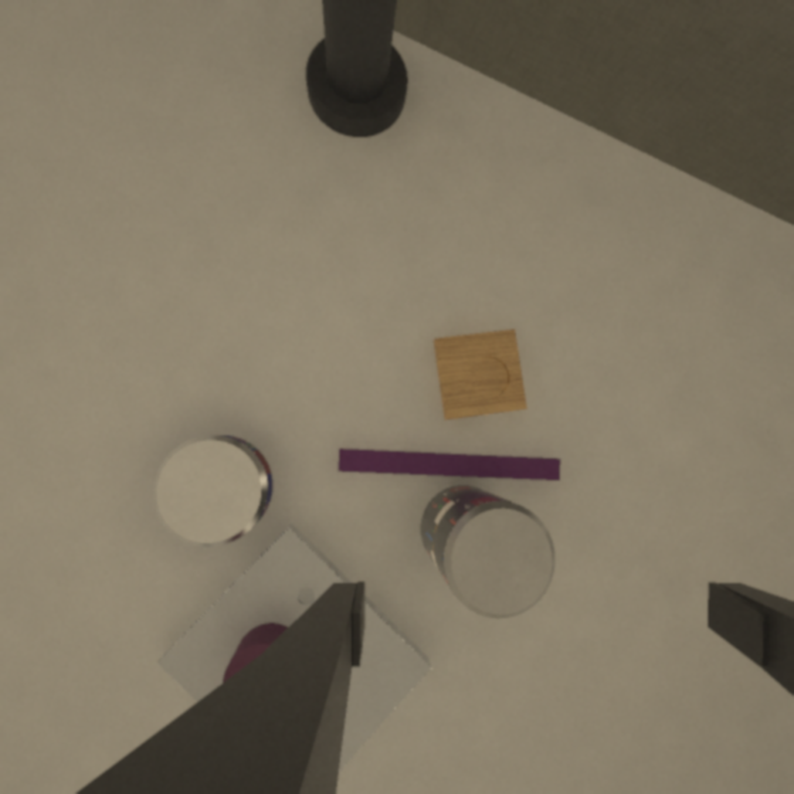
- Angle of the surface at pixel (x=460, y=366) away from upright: 90 degrees
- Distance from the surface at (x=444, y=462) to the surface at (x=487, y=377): 84 mm
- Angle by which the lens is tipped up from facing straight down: 7 degrees
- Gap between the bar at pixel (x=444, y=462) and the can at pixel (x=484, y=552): 7 mm
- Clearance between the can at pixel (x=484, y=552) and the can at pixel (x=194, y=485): 127 mm
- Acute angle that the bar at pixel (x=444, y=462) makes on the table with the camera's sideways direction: 3 degrees
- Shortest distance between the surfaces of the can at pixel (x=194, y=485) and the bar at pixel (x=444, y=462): 54 mm
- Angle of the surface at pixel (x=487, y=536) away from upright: 90 degrees
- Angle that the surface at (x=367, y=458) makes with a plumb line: 90 degrees
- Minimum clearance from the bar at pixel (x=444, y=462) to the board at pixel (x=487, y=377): 29 mm
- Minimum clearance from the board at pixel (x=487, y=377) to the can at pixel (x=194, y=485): 154 mm
